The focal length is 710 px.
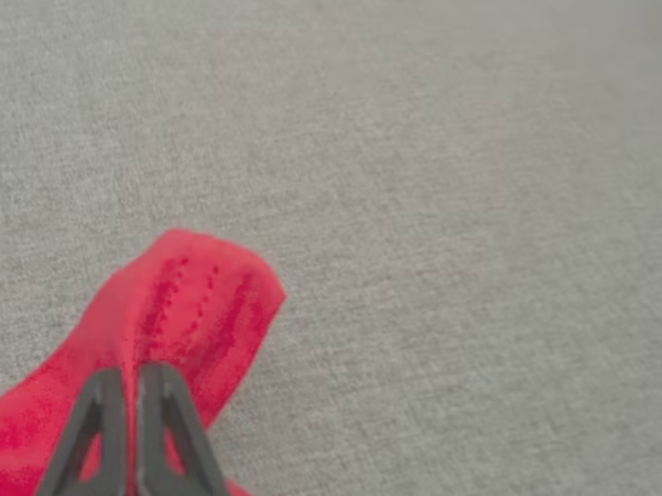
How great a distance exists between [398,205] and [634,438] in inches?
2.99

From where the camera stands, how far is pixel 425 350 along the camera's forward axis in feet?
0.548

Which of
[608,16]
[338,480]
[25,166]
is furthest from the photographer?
[608,16]

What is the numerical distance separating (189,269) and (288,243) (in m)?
0.066

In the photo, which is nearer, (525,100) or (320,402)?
(320,402)

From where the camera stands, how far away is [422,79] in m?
0.244

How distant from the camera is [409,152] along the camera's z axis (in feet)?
0.708

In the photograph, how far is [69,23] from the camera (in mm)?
244

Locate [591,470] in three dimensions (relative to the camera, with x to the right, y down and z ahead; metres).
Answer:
(0.050, 0.045, 0.156)

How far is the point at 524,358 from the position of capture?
172mm

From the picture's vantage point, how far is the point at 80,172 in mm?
187

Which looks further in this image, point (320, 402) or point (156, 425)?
point (320, 402)

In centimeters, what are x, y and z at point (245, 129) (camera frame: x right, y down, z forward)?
(-2.5, -3.4, 21.1)

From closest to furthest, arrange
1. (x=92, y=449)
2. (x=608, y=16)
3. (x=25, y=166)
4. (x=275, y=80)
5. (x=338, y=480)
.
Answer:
(x=92, y=449), (x=338, y=480), (x=25, y=166), (x=275, y=80), (x=608, y=16)

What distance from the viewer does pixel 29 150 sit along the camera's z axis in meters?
0.190

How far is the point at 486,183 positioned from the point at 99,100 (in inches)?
4.44

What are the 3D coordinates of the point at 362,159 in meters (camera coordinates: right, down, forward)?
(0.007, -0.024, 0.210)

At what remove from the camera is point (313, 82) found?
234 mm

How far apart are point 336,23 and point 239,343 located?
0.168 meters

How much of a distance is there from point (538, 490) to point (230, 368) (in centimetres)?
6.8

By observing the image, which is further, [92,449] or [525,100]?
[525,100]

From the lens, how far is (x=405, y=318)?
0.172 meters

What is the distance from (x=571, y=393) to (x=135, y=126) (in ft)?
0.430
